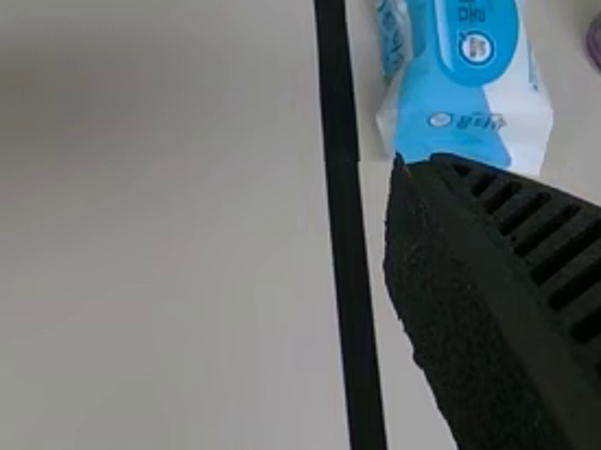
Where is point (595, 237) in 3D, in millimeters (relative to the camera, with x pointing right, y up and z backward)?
(31, -1, -98)

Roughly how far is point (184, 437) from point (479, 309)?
0.350 m

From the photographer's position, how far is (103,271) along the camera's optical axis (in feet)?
1.438

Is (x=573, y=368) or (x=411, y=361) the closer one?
(x=573, y=368)

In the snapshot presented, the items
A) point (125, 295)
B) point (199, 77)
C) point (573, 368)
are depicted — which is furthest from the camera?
point (199, 77)

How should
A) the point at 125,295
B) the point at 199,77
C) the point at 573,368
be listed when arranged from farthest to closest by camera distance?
the point at 199,77
the point at 125,295
the point at 573,368

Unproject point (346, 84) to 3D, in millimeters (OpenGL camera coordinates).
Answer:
(26, 81, -499)

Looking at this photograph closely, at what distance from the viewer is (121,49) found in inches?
18.94

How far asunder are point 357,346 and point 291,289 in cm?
4.3

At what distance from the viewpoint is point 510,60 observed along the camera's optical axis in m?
0.457

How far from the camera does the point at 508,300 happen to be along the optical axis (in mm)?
89

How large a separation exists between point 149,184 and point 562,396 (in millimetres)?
395

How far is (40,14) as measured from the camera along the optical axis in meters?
0.480

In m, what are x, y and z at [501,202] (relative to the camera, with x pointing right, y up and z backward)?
(0.023, 0.003, -0.107)

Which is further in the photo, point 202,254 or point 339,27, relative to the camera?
point 339,27

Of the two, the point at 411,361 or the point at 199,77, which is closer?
the point at 411,361

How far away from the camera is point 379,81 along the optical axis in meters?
0.503

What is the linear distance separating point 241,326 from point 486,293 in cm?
35.9

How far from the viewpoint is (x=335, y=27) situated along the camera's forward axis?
20.09 inches

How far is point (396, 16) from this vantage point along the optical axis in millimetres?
481

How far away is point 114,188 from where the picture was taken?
45.4cm

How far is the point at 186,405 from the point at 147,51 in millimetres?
198

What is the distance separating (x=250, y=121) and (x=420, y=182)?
14.89 inches
